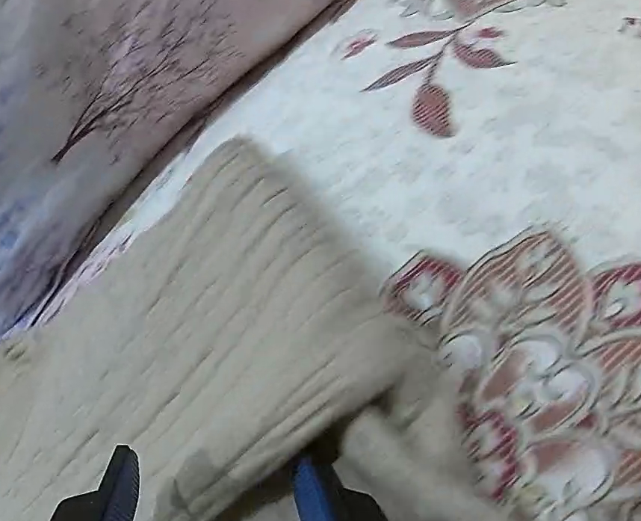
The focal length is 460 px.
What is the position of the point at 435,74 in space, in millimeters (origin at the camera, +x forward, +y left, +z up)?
(195, -56, 85)

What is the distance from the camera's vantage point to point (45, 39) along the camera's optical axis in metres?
0.201

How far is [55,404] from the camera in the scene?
19.6 centimetres

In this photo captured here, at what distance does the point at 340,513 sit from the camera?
81 mm

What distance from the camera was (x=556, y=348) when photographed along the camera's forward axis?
0.109 m

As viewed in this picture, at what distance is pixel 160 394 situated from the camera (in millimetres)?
156

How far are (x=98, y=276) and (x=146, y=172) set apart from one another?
0.086m

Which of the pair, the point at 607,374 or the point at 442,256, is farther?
the point at 442,256

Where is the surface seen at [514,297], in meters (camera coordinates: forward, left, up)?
(0.124, -0.056, -0.008)

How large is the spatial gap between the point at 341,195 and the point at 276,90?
4.30 inches

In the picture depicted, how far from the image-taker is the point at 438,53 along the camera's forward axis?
0.661 feet

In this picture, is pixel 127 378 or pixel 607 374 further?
pixel 127 378

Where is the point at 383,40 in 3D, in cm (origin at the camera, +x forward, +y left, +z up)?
(23.2, -4.0, 12.0)

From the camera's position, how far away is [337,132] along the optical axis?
0.207 meters

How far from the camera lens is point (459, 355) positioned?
12.4cm

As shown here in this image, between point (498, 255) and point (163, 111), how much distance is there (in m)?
0.214

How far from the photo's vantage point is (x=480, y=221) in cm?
14.4

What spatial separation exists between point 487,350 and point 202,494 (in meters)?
0.091

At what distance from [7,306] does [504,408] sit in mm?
309

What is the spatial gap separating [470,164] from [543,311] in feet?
0.207

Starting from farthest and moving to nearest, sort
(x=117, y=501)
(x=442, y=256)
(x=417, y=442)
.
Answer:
1. (x=442, y=256)
2. (x=417, y=442)
3. (x=117, y=501)

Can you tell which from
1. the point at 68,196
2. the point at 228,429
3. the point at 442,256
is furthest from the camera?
the point at 68,196

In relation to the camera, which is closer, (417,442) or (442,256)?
(417,442)
